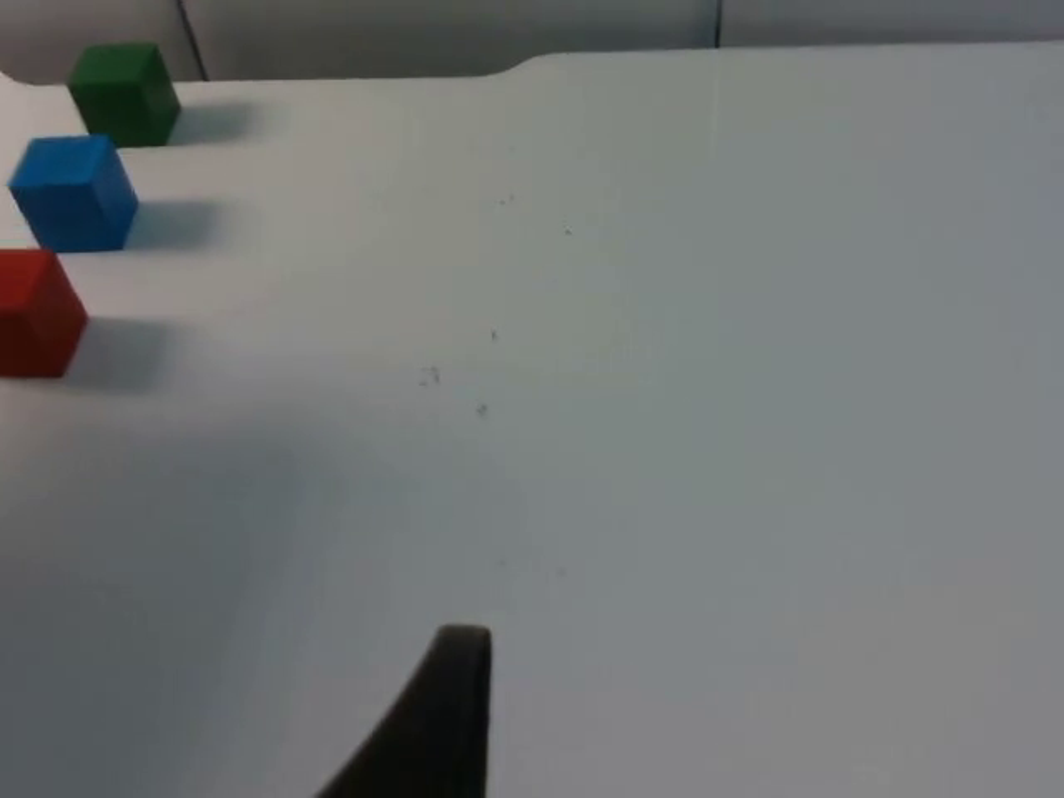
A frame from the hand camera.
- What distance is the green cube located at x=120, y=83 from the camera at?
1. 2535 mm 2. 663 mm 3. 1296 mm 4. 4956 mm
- 2. 663 mm
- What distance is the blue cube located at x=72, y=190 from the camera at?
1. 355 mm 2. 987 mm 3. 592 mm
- 3. 592 mm
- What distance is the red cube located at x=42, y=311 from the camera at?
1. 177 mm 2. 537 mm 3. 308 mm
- 2. 537 mm
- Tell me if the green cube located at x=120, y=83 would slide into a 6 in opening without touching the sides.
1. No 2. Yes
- 2. Yes
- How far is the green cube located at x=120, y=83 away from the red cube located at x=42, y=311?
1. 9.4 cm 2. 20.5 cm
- 2. 20.5 cm
